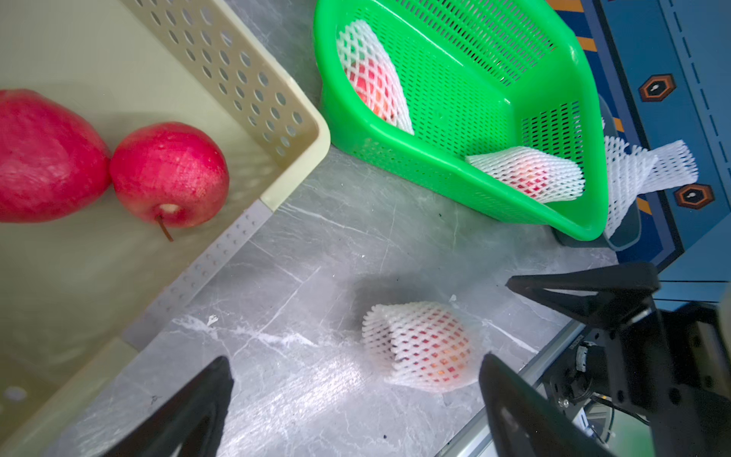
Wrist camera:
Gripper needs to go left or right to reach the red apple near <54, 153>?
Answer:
left
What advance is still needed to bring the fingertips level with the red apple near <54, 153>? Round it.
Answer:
6 cm
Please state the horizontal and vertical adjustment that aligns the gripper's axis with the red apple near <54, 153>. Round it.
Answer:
15 cm left, 6 cm up
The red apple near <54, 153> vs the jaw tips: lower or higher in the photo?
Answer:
higher
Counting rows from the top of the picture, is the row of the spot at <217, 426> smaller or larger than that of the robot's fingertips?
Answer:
larger
